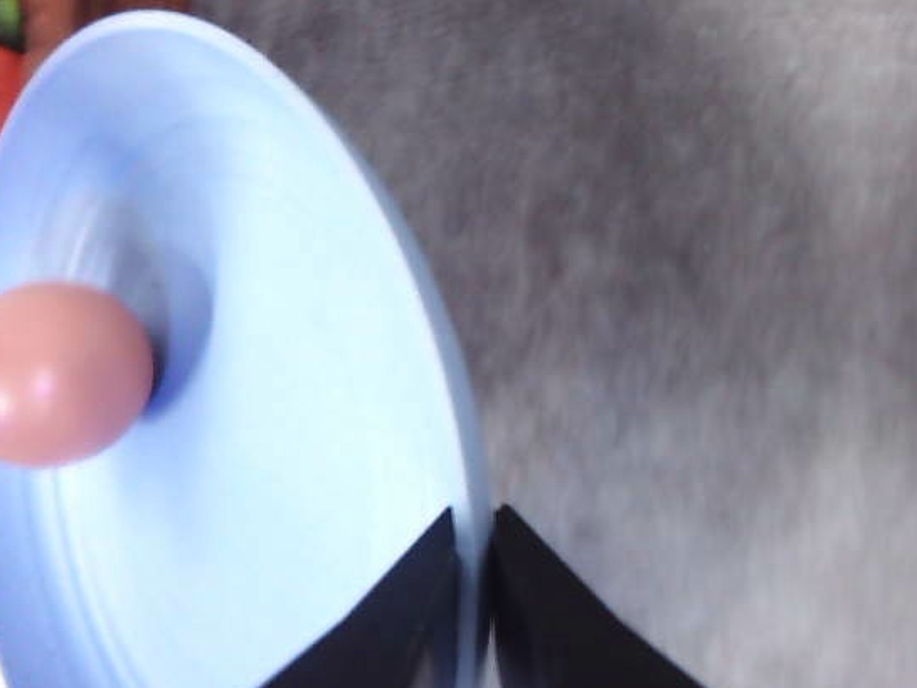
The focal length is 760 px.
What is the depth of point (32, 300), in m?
0.178
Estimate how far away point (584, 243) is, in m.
0.185
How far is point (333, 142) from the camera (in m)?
0.112
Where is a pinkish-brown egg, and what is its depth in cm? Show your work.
Location: (47, 374)
Edge pixels: (47, 283), (47, 465)
Apparent size = 465 - 283 = 182 px
Actual size ≈ 4.3 cm
Distance from the camera = focal length * actual size / apparent size = 760 * 4.3 / 182 = 18.0 cm
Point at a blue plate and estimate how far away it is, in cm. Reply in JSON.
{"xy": [155, 574], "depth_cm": 20.2}
